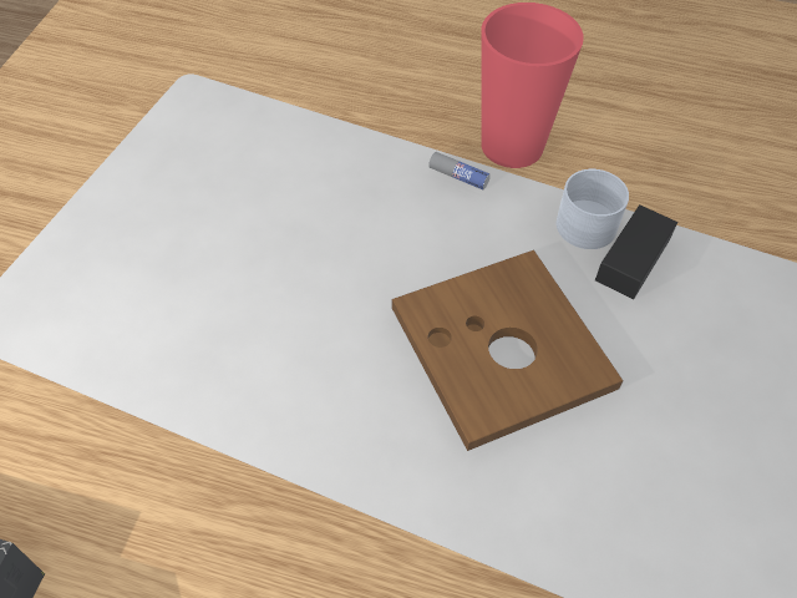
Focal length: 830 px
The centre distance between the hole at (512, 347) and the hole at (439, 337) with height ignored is 5.1 cm.
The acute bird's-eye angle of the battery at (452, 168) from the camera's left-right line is 30°.
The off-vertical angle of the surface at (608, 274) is 1°.
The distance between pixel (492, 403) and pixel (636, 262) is 15.9 cm.
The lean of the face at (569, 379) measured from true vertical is 90°.
